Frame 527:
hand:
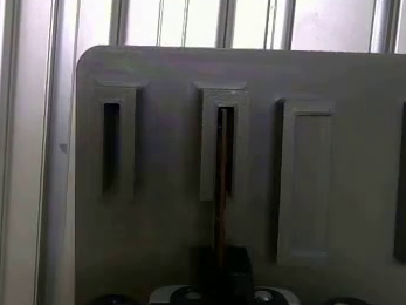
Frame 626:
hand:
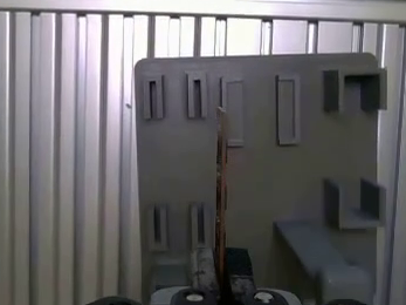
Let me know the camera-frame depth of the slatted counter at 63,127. 394 mm
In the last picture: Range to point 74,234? 408 mm
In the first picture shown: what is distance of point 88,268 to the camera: 169 mm
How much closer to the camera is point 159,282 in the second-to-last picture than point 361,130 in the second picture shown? 233 mm
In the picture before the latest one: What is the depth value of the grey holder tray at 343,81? 165 mm
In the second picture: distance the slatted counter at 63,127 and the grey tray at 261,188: 178 mm
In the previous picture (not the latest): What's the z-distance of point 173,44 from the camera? 168 mm
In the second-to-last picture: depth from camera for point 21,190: 173 mm
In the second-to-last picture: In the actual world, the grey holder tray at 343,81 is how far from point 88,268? 113 mm
